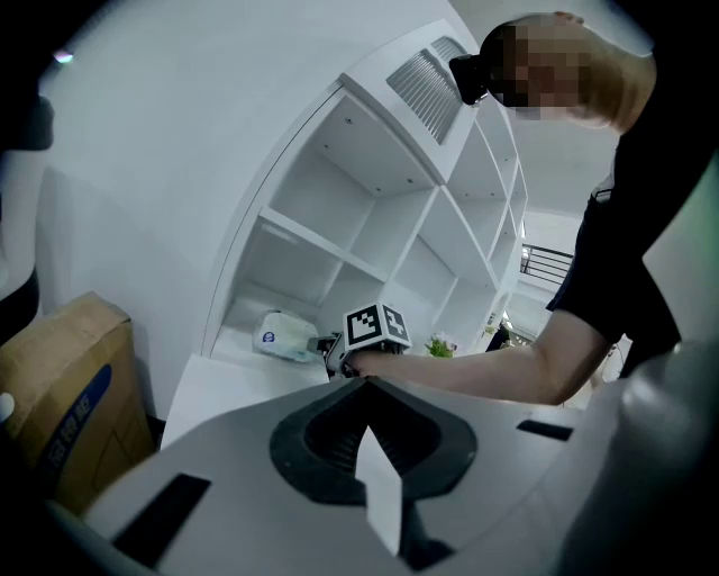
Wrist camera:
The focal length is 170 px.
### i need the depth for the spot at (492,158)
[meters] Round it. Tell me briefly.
Looks like 0.42 m.

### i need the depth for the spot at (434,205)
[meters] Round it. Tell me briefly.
Looks like 0.42 m.

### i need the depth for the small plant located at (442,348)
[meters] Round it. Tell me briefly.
Looks like 0.71 m.

